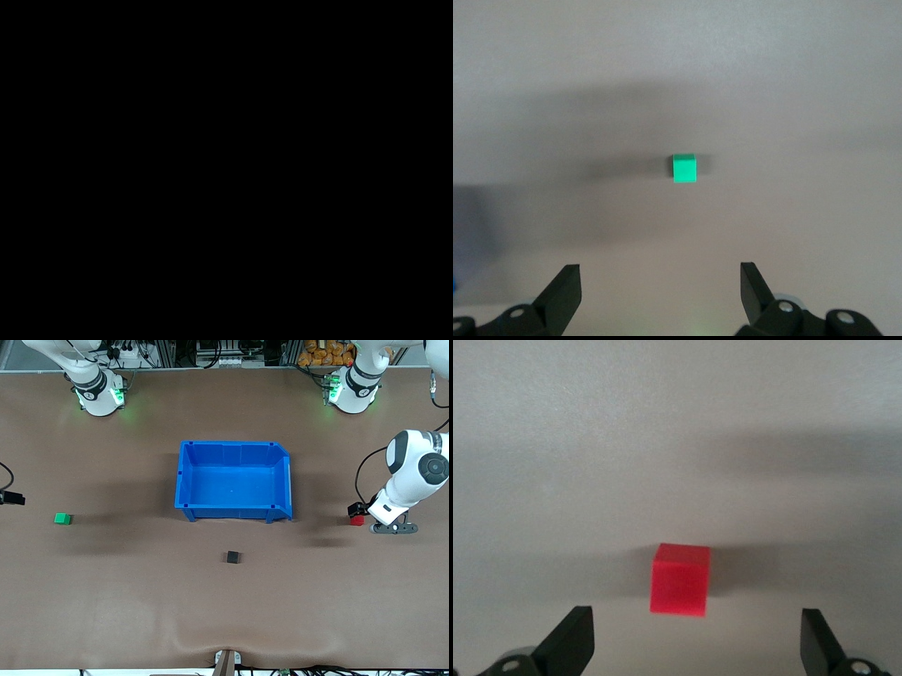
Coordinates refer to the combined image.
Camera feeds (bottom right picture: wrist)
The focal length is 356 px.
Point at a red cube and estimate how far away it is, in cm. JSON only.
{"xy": [680, 581], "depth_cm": 19.5}
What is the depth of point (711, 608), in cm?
23.9
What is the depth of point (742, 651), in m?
0.24
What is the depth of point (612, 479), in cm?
23.0
